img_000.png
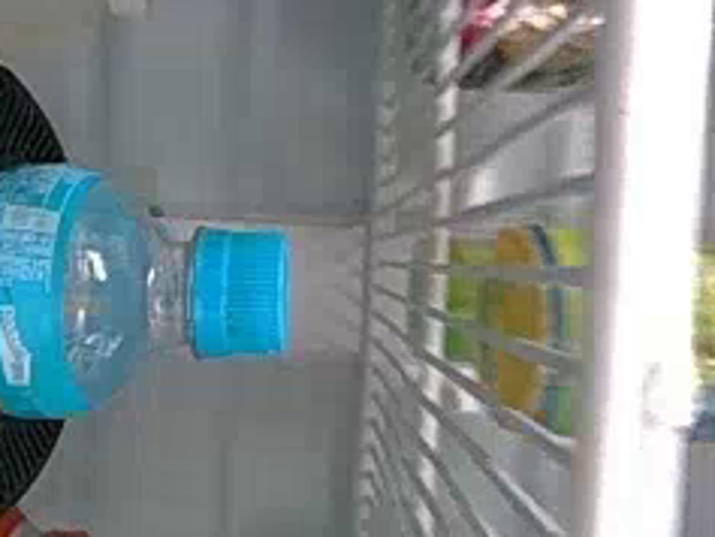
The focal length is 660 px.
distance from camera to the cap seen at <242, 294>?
153 mm.
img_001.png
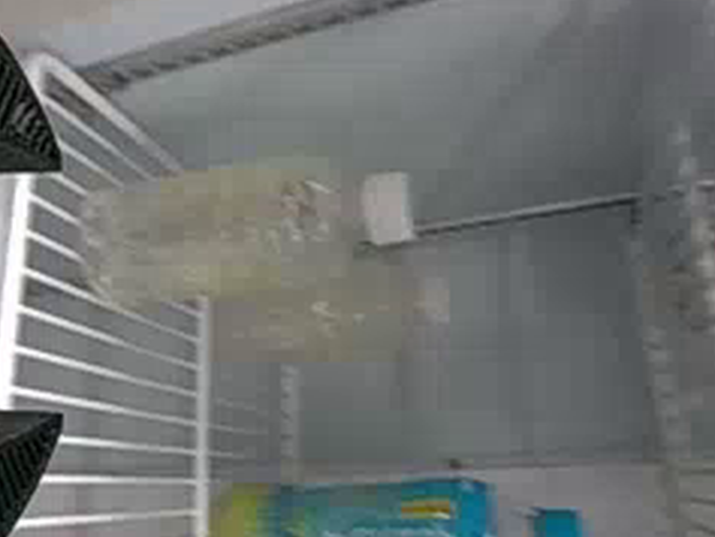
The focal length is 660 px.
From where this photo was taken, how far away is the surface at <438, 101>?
374 mm.
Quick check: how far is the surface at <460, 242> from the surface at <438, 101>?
214 mm.
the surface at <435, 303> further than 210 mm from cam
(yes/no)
Yes.
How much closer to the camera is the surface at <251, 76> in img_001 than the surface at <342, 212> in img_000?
118 mm.
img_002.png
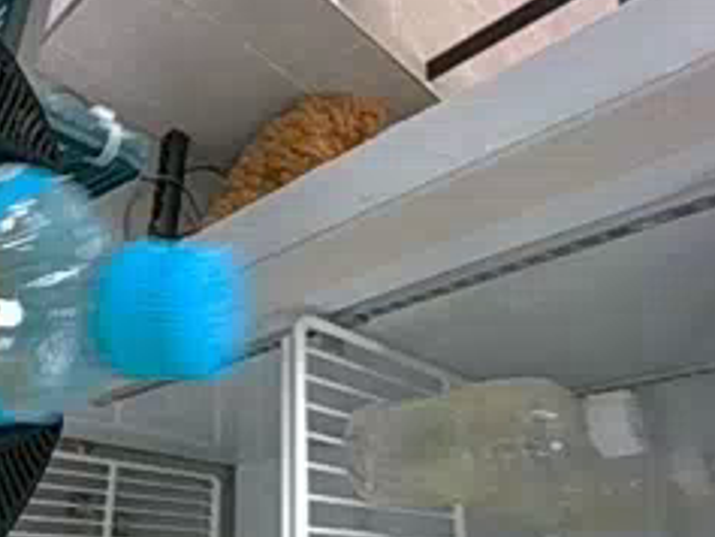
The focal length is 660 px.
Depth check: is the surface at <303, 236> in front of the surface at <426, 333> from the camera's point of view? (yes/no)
Yes.
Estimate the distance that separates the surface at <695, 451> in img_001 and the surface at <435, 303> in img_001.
211 mm.
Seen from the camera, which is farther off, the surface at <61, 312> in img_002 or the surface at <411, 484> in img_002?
The surface at <411, 484> in img_002.
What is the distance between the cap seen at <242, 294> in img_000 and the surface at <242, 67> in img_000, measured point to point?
328 mm.
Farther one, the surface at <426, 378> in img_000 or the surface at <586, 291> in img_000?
The surface at <426, 378> in img_000.
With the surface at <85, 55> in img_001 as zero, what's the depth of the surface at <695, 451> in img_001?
151 mm.
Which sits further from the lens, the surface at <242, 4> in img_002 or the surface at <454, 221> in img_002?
The surface at <242, 4> in img_002.
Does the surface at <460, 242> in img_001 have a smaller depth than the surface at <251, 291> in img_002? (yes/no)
No.
